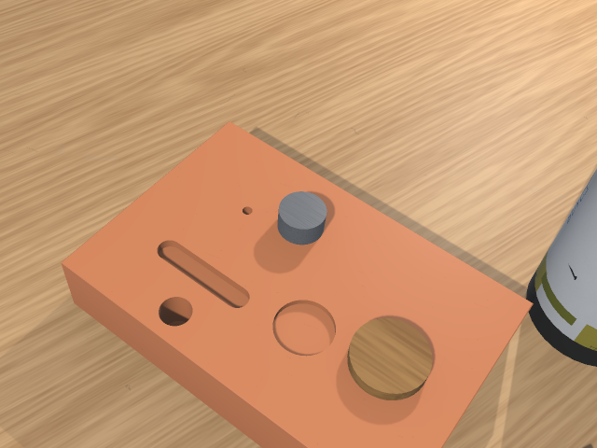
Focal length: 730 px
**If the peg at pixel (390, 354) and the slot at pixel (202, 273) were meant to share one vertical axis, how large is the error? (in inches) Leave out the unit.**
3.9

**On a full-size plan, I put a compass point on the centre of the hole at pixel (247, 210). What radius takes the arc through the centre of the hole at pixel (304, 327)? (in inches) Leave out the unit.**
2.9

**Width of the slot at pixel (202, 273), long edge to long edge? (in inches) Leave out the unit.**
0.5

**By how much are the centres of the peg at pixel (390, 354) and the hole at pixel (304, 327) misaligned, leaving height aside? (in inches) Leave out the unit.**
1.6

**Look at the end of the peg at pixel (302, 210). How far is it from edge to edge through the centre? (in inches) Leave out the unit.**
1.0

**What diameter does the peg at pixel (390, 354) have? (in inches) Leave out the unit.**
1.5

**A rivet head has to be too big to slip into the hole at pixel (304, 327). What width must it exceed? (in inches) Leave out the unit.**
1.2

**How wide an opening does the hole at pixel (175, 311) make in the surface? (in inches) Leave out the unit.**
0.6

